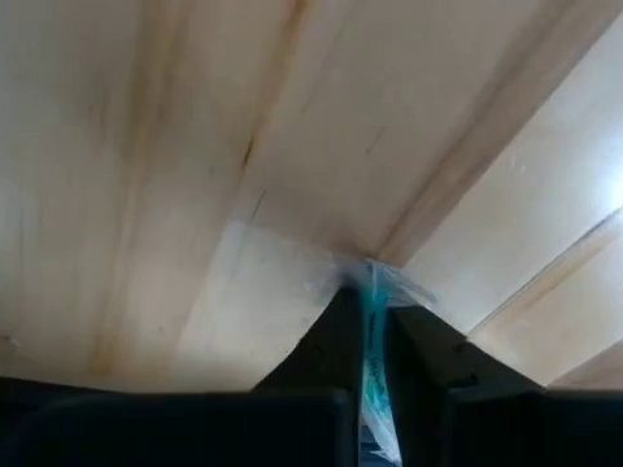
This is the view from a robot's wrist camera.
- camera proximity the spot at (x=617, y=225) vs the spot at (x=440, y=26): the spot at (x=440, y=26)
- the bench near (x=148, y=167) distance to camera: 8.0 cm
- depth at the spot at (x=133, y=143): 7.6 cm
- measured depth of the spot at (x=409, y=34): 6.4 cm
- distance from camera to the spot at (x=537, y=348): 12.7 cm
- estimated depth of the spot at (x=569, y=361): 13.3 cm
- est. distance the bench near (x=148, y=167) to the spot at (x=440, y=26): 5.6 cm
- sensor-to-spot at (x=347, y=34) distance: 6.4 cm
